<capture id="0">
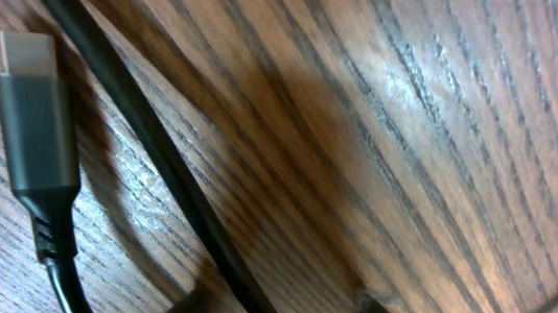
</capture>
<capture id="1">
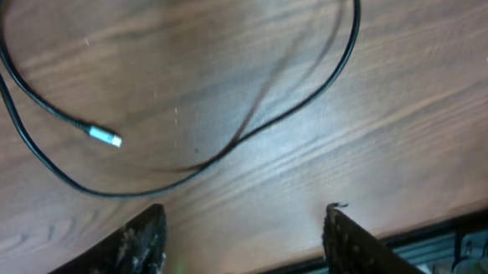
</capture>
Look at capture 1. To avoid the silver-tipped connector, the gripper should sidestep right.
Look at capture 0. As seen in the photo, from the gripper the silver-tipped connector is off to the left.
